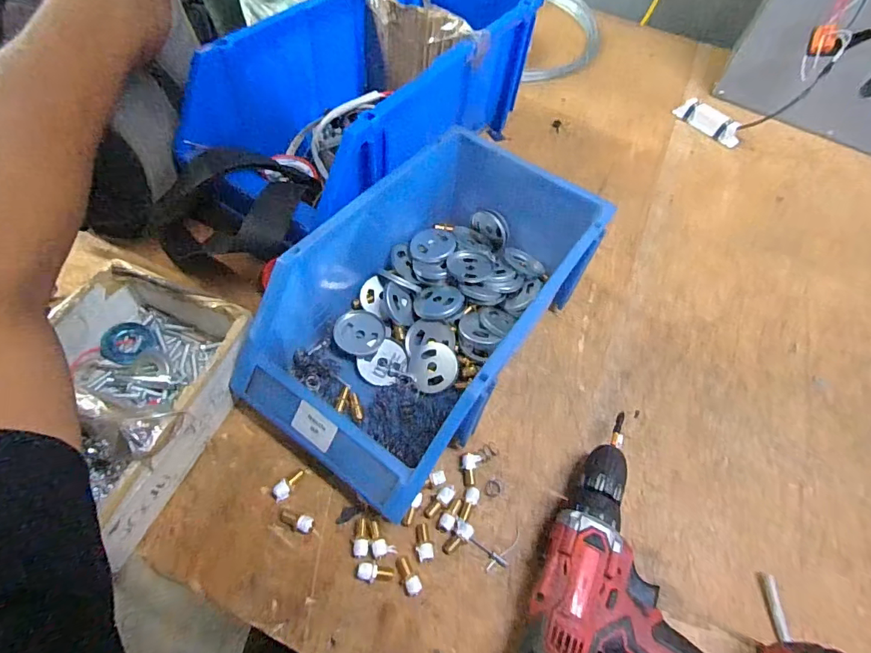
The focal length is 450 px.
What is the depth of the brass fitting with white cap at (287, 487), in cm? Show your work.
Edge pixels: (274, 499), (303, 469)
Physical size: about 3.5 cm
Size in the image = sqrt((303 - 274)^2 + (499 - 469)^2) = 42 px
Depth = focal length * physical size / size in the image = 450 * 3.5 / 42 = 37.5 cm
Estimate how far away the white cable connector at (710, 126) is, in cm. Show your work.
Edge pixels: (676, 107), (739, 143)
Physical size: about 12.0 cm
Size in the image = sqrt((739 - 676)^2 + (143 - 107)^2) = 73 px
Depth = focal length * physical size / size in the image = 450 * 12.0 / 73 = 74.0 cm
